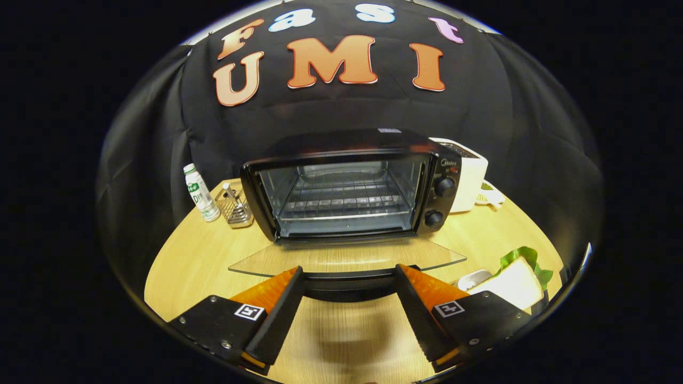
Between the spot at x=276, y=274 and the spot at x=478, y=236, the object deeper in the scene is the spot at x=478, y=236.
In this photo, of the spot at x=256, y=148 and the toaster oven at pixel x=347, y=186, the one closer to the camera is the toaster oven at pixel x=347, y=186.
Of the counter at pixel x=203, y=256 and the spot at x=492, y=157, the one sitting further away is the spot at x=492, y=157.
From the viewpoint of this photo, the spot at x=295, y=82 is 50.1 centimetres away.
The estimated distance from the spot at x=256, y=148 to the toaster oven at pixel x=347, y=186 is 53.9 centimetres.
